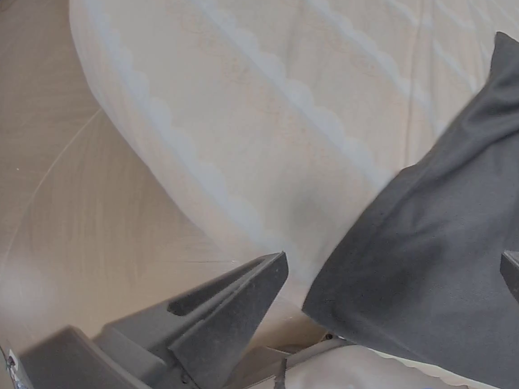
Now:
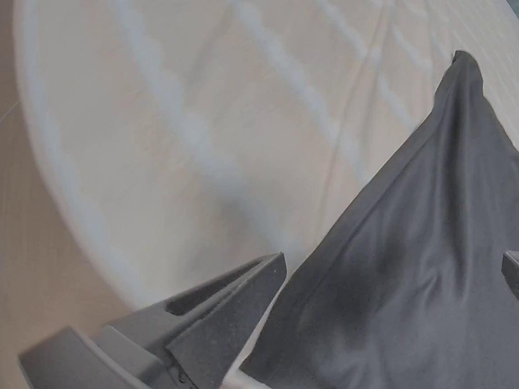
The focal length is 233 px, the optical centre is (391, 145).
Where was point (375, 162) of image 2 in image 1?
[444, 109]
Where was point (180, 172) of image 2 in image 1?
[293, 126]
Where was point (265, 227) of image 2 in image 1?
[367, 163]
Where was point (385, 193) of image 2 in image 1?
[457, 133]
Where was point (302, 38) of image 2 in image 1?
[365, 16]
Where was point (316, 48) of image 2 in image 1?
[378, 23]
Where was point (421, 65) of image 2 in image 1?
[466, 28]
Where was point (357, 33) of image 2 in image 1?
[407, 7]
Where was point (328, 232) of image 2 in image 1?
[416, 166]
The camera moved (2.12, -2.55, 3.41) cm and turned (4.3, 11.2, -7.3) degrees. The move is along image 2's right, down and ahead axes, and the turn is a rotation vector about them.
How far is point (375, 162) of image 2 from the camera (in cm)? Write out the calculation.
Match in image 1: (444, 109)
Lens distortion: small
Without the rotation = (444, 109) rotated by (-4.3, -11.2, 7.3) degrees = (400, 131)
Disparity in y = 131 − 162 = -31 px
Pixels from centre = 131 − 145 = -14 px
Depth = (focal length × move down − pixels from centre × move ahead) ÷ disparity = (233 × (-2.55) − (-14) × 3.41) ÷ (-31) = (-594.15 − (-47.74)) ÷ (-31) = -546.41 ÷ (-31) = 17.6 cm
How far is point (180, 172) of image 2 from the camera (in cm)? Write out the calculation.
Match in image 1: (293, 126)
Lens distortion: too large to triangulate
Depth by eye ≈ 9.3 cm
